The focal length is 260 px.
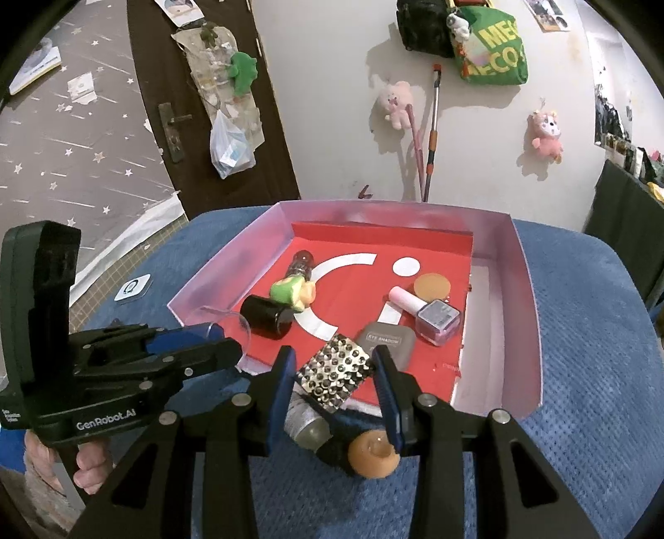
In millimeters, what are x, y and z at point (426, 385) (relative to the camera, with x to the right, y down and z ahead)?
(74, 77, 181)

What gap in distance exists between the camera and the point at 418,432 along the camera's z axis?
0.217ft

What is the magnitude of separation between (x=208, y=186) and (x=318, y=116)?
0.719 m

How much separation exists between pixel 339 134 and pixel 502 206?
0.967 m

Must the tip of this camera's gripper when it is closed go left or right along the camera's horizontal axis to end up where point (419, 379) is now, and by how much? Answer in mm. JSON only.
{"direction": "right", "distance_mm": 69}

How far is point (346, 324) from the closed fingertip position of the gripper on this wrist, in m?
0.122

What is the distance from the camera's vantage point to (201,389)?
219 mm

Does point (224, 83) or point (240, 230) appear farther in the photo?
point (224, 83)

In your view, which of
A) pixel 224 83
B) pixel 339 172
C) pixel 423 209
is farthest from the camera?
pixel 339 172

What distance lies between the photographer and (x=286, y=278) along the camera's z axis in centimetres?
26.5

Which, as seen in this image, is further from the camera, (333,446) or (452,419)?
(333,446)

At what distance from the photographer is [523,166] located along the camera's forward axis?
883 millimetres

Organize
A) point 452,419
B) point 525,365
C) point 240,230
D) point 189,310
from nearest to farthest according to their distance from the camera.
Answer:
1. point 452,419
2. point 525,365
3. point 189,310
4. point 240,230

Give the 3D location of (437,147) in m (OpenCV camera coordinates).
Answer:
(0.519, -0.696, 1.045)

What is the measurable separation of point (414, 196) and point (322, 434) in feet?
4.521

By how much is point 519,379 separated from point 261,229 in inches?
13.14

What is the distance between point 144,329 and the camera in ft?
0.495

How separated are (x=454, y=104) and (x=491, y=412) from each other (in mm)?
1294

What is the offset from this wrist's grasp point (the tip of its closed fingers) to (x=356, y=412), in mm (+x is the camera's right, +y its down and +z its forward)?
(18, 61, 51)

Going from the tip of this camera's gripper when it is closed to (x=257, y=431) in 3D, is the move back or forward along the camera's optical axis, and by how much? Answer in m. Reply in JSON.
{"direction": "back", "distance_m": 0.064}

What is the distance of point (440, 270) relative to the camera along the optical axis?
271mm

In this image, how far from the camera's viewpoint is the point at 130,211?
1.946 ft

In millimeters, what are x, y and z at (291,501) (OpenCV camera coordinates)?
(-29, 154, 133)

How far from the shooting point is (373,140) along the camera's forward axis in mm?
1164

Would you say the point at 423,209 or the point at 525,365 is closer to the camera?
the point at 525,365

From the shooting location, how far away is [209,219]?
22.44 inches

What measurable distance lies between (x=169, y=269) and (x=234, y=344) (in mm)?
385
